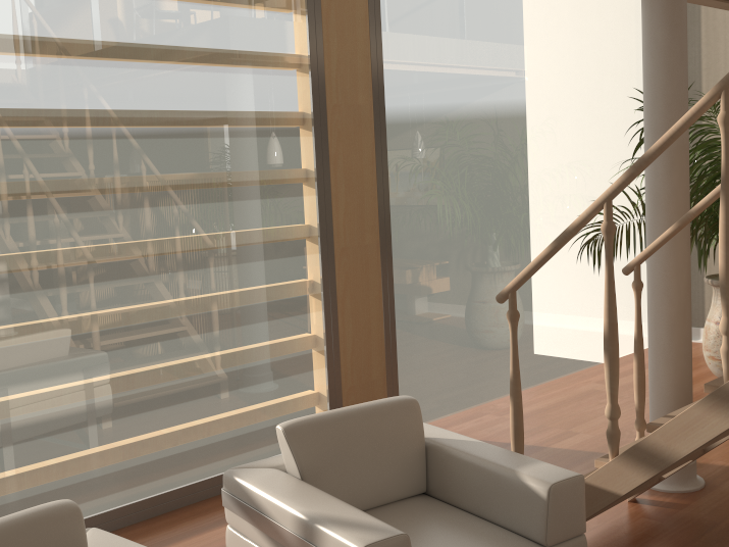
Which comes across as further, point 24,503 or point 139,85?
point 139,85

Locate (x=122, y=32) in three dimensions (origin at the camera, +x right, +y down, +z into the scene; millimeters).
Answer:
(-1098, -1096, 4108)

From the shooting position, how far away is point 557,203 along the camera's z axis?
21.5ft

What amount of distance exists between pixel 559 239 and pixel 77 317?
7.04 ft

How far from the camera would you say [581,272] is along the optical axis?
22.4 ft

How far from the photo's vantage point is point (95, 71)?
402cm

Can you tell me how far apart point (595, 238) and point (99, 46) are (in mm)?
3885

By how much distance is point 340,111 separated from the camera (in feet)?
16.5

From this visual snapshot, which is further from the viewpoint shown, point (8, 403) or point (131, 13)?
point (131, 13)

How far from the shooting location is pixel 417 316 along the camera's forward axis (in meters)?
5.58

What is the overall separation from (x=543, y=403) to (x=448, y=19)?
8.41ft

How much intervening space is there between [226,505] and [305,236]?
2.01 meters

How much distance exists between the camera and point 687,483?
4323 mm

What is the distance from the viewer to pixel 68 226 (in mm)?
3977

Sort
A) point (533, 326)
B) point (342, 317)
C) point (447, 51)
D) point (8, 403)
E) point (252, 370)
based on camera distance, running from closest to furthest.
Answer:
point (8, 403), point (252, 370), point (342, 317), point (447, 51), point (533, 326)

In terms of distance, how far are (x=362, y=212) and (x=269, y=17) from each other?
1205 millimetres

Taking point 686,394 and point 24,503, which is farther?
point 686,394

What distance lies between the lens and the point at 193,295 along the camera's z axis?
4.44 m

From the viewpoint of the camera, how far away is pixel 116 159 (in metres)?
4.12

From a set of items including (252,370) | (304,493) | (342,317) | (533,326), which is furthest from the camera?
(533,326)

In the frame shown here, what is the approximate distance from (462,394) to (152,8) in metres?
3.11

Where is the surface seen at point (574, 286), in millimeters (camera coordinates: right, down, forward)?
(1576, 95, 6767)

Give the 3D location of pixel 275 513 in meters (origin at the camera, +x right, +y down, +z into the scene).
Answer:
(-0.28, 0.76, 2.88)
